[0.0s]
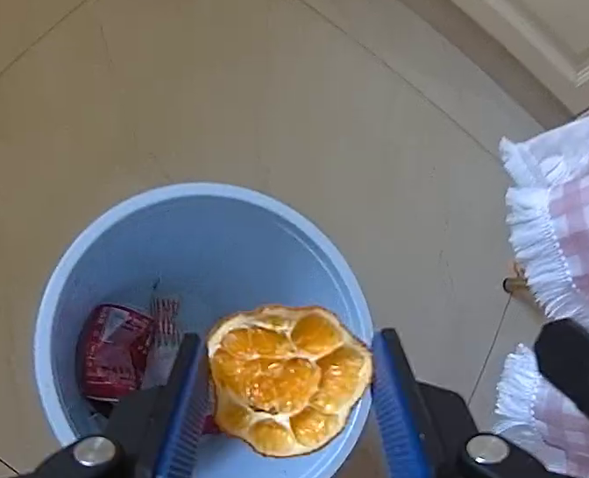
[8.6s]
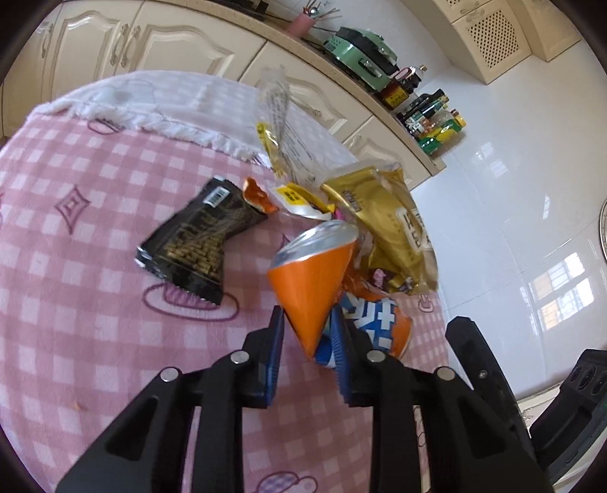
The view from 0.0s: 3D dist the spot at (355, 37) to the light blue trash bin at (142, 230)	58.7 cm
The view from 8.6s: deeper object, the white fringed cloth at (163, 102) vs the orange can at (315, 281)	the white fringed cloth
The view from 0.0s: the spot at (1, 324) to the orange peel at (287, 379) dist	52.2 cm
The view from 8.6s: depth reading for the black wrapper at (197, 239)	11.7 cm
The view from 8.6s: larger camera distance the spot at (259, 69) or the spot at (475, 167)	the spot at (475, 167)
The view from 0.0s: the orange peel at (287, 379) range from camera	12.2 cm
